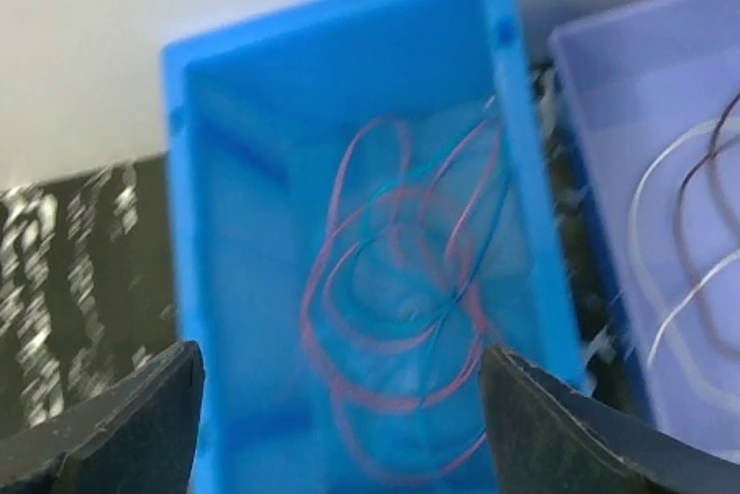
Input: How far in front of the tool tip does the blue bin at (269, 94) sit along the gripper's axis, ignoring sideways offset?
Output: roughly 0.187 m
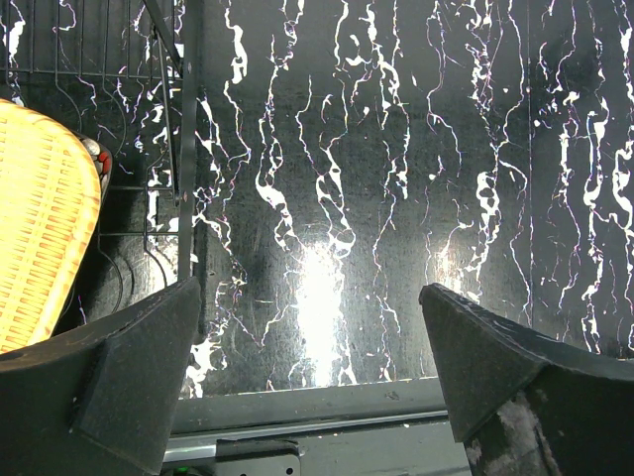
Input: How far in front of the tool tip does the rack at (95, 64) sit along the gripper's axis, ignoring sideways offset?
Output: roughly 0.234 m
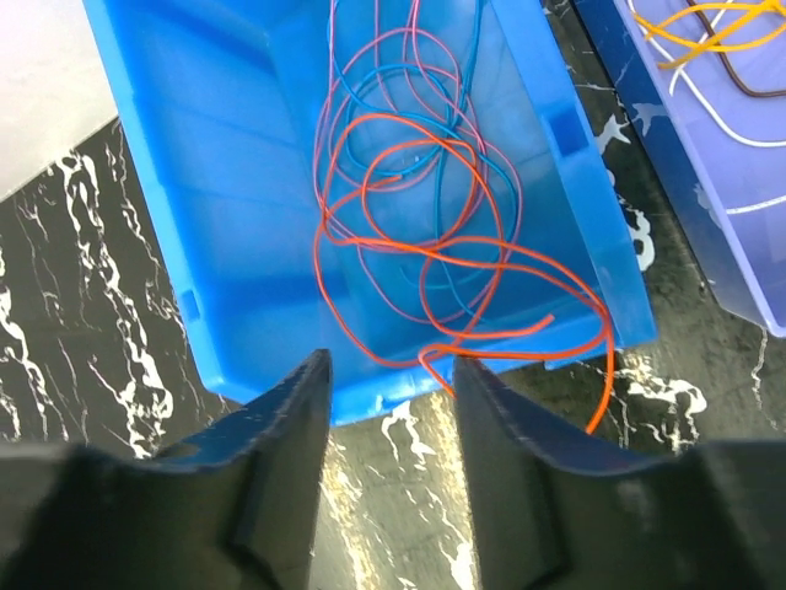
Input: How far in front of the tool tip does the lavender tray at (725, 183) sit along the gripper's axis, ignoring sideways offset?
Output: roughly 0.083 m
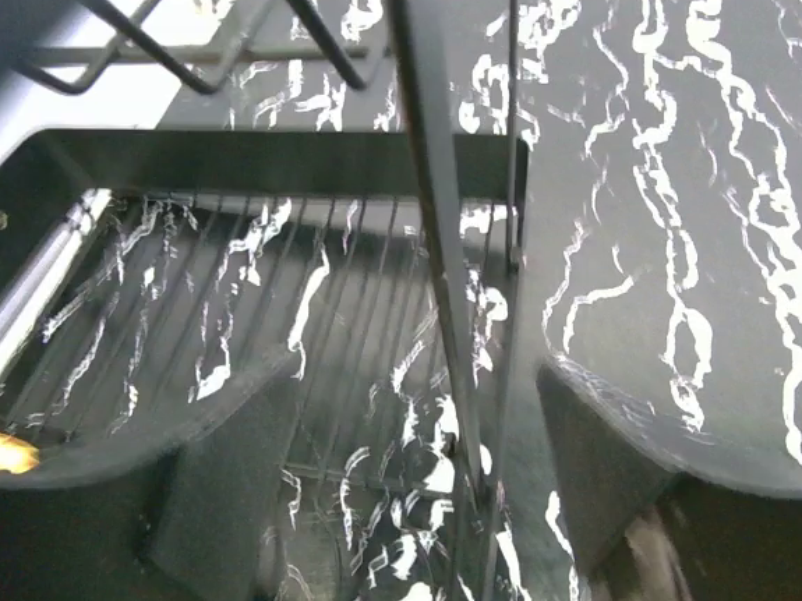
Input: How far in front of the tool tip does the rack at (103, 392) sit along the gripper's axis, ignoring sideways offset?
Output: roughly 0.053 m
